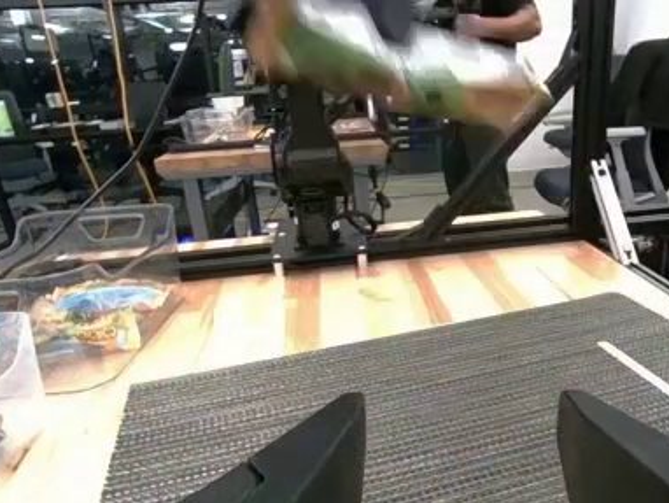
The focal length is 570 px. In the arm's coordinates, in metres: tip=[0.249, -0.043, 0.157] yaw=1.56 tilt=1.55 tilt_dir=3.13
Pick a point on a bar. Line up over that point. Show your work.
Bar: pixel (428, 62)
Spot straight below the gripper: below the picture
Offset right in the picture ≈ -0.001 m
Offset up in the picture ≈ 0.163 m
Picture right, in the arm's axes = (cos(yaw), sin(yaw)) = (cos(1.56), sin(1.56)) = (0.011, 1.000)
Picture up, in the arm's axes = (-sin(yaw), cos(yaw)) = (-1.000, 0.011)
Move = offset right × picture right + offset up × picture up = -0.001 × (0.011, 1.000) + 0.163 × (-1.000, 0.011) = (-0.163, 0.001) m
Goal = tip + move = (0.249, -0.043) + (-0.163, 0.001) = (0.086, -0.042) m
Distance to move = √((-0.163)² + 0.001²) = 0.163 m
Lined up before the move (within 0.02 m)? 0.163 ≥ 0.02, so no
